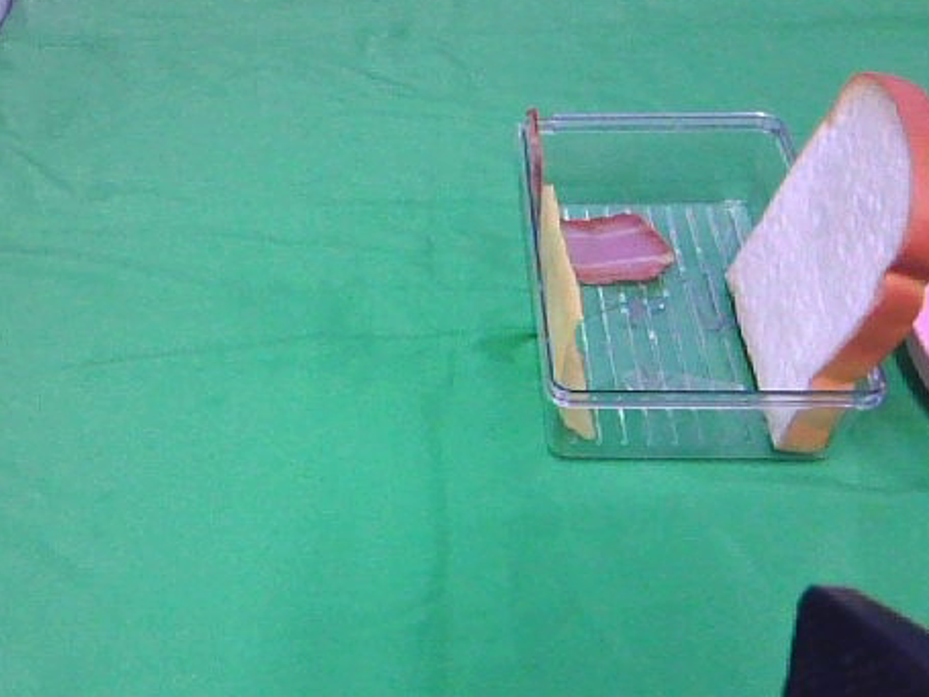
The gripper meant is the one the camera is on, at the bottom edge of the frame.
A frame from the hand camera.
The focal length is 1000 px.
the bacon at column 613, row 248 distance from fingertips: 42.8 centimeters
